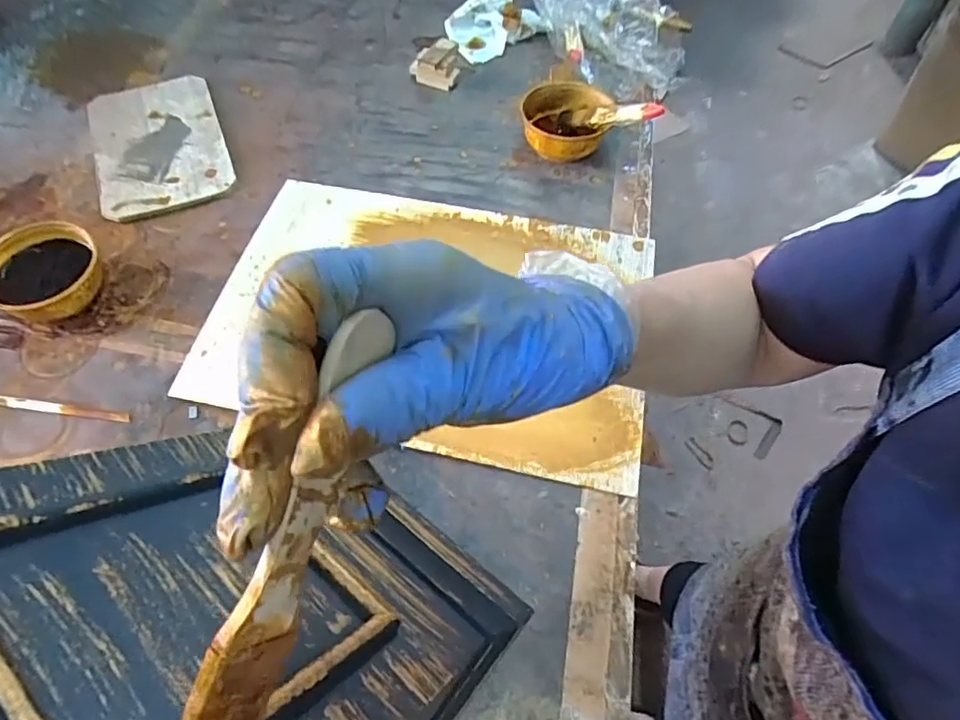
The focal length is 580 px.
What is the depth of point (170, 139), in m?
0.743
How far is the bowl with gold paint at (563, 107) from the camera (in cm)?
74.1
